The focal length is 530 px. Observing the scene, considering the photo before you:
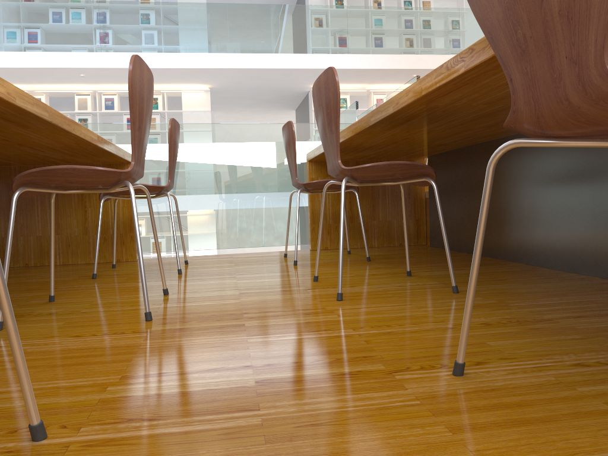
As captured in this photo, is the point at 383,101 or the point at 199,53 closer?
the point at 383,101

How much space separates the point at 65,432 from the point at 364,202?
109 inches

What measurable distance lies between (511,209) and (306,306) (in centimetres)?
128

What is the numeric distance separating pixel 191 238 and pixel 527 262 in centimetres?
189

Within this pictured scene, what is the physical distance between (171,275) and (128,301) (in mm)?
633

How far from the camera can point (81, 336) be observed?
1.21 meters

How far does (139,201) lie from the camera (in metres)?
3.10

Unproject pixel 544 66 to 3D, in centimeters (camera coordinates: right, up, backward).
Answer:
(29, 20, -64)

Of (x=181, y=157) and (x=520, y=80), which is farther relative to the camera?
(x=181, y=157)

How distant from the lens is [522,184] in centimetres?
223

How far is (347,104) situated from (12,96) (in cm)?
834

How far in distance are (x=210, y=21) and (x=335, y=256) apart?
6042 mm

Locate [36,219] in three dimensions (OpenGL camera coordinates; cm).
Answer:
(-147, 5, -290)

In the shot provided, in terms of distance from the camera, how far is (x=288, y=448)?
0.61 meters

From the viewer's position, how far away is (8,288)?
2045 mm

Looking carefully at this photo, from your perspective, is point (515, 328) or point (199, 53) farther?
point (199, 53)

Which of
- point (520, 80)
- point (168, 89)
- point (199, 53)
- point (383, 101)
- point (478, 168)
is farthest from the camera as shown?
point (168, 89)

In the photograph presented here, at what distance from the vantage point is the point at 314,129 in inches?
131

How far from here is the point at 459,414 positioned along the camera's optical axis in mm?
693

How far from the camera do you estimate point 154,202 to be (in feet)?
10.2

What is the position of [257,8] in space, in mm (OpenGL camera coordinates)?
(-696, 3284, -7860)

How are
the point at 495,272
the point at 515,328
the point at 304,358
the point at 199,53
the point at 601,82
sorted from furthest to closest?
the point at 199,53 → the point at 495,272 → the point at 515,328 → the point at 304,358 → the point at 601,82

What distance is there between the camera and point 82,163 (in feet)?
9.51
